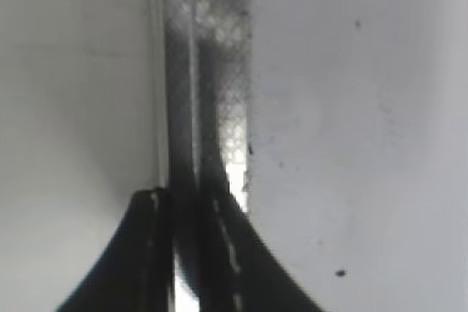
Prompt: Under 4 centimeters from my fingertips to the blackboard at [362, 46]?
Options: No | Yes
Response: No

